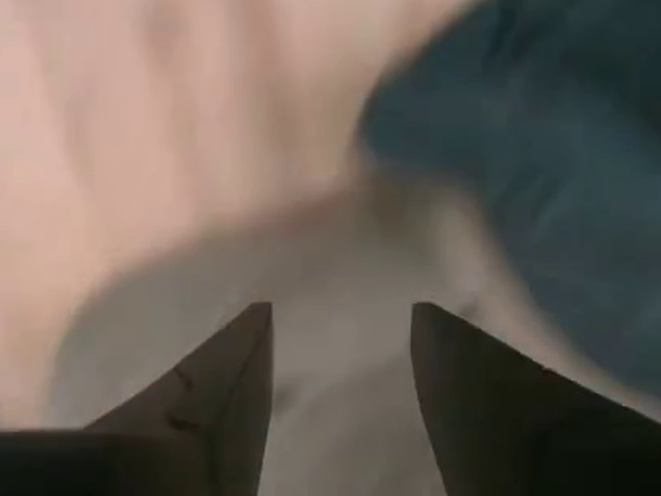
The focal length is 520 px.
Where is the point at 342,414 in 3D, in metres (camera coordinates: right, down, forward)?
(0.005, 0.082, 0.259)

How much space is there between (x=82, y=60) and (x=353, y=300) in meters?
0.151

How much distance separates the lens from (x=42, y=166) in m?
0.221

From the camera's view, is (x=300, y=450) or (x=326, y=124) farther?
(x=300, y=450)

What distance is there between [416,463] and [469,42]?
0.650 feet

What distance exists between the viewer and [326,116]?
0.663ft

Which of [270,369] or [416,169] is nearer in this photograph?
[270,369]

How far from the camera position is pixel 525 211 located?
8.24 inches

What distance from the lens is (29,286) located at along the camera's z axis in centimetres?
24.7

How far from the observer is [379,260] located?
224 mm

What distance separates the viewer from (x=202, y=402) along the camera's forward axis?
0.209ft

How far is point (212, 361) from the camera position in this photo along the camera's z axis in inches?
2.95

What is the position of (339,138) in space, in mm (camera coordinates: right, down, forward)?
(3, -43, 205)

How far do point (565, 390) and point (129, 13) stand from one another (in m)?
0.196

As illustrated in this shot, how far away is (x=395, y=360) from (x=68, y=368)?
16.8 centimetres

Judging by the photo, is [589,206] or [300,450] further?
[300,450]

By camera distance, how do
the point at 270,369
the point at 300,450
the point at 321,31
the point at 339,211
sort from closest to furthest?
the point at 270,369 < the point at 321,31 < the point at 339,211 < the point at 300,450

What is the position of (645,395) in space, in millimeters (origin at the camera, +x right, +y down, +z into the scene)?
(137, 64, 236)

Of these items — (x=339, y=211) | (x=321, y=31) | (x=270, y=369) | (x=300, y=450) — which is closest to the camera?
(x=270, y=369)

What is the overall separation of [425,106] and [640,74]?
0.238 feet

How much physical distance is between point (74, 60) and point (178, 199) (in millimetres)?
69

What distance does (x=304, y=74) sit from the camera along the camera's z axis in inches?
7.74

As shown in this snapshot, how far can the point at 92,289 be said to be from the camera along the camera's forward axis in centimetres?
24.4
